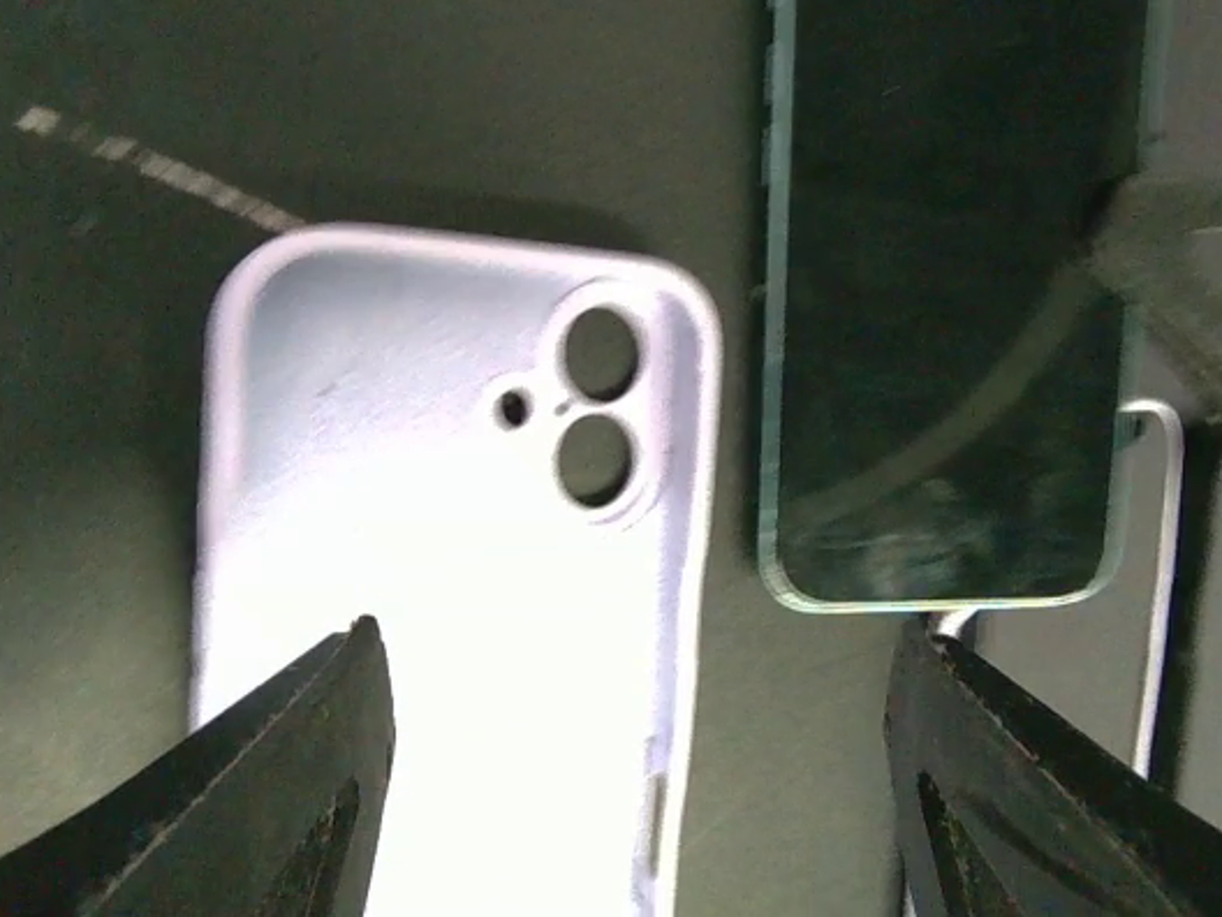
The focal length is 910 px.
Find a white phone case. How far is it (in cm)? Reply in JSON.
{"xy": [371, 487], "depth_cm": 13.3}
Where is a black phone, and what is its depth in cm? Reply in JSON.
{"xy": [963, 65], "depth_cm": 17.5}
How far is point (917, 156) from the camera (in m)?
0.17
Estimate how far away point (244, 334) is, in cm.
12.2
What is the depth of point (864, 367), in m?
0.17
